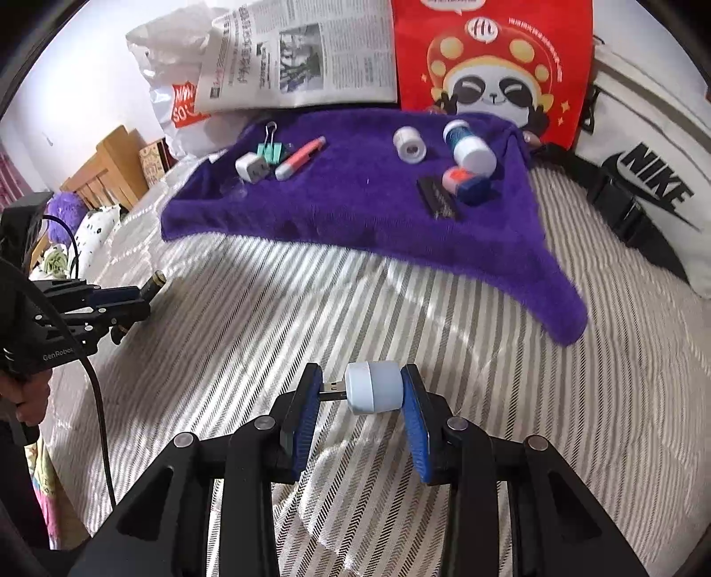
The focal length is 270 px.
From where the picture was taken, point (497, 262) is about 0.15m away.
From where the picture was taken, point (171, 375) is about 0.16m away.
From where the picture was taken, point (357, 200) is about 0.22m away.
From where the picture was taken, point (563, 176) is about 0.23m away.
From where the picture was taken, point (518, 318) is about 0.15m away.
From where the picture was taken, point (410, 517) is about 0.10m away.
